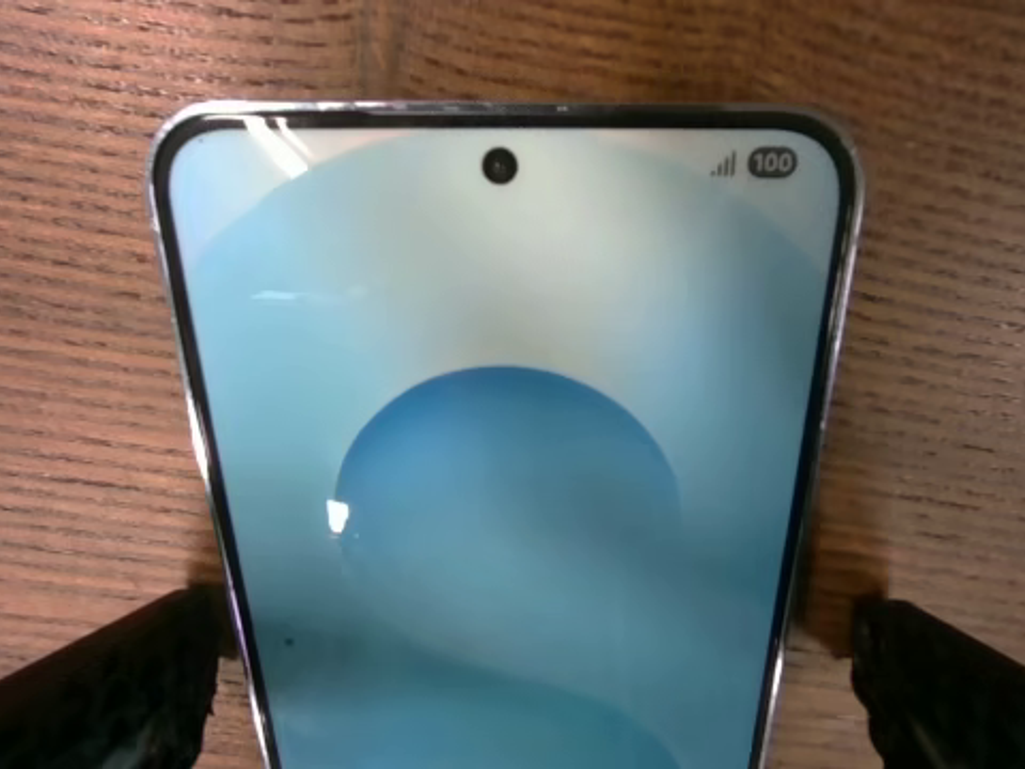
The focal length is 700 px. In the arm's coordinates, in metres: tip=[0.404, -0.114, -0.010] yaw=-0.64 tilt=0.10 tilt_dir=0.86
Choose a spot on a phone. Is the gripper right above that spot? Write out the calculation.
Phone: pixel (511, 295)
Where the gripper would land: (541, 631)
Gap right in the picture ≈ -0.004 m
Gap up in the picture ≈ 0.048 m
Picture right, in the arm's axes = (cos(yaw), sin(yaw)) = (cos(-0.64), sin(-0.64)) = (0.802, -0.597)
Picture up, in the arm's axes = (-sin(yaw), cos(yaw)) = (0.597, 0.802)
Move = gap right × picture right + gap up × picture up = -0.004 × (0.802, -0.597) + 0.048 × (0.597, 0.802) = (0.025, 0.041) m
Target = tip + move = (0.404, -0.114) + (0.025, 0.041) = (0.429, -0.073) m
Length of the move = √(0.025² + 0.041²) = 0.048 m
Lined up (within 0.02 m)? 0.048 ≥ 0.02, so no
